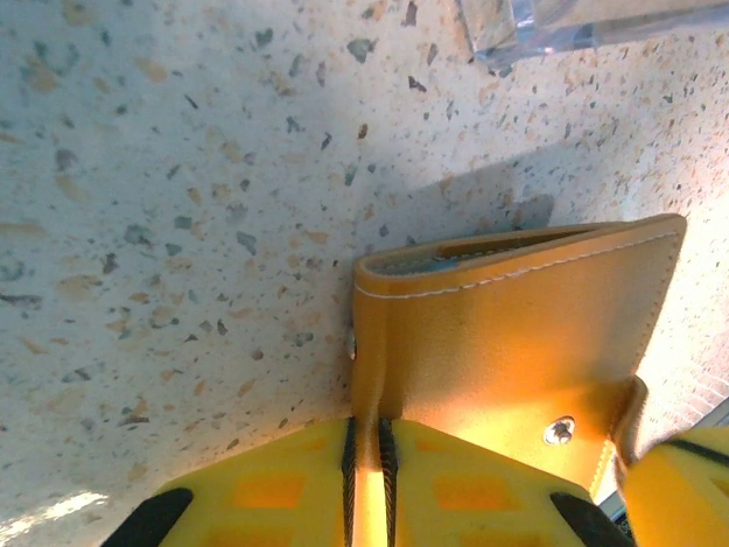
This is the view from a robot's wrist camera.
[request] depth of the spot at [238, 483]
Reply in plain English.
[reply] The camera is 0.066 metres from the spot at [238, 483].
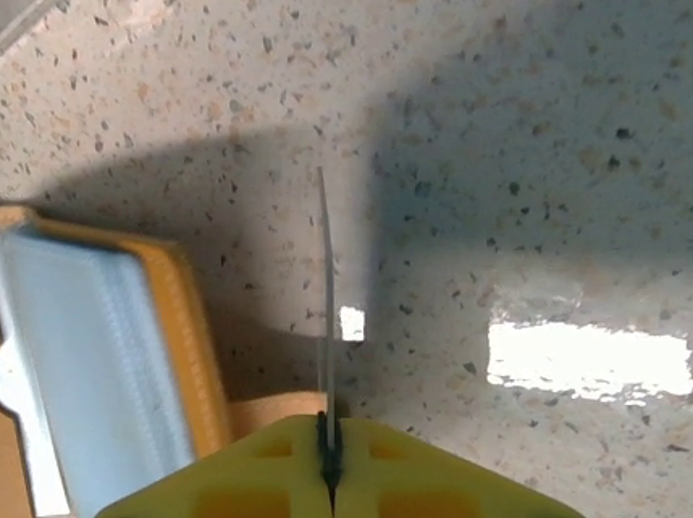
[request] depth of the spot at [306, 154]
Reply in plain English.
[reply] The camera is 0.135 metres from the spot at [306, 154].
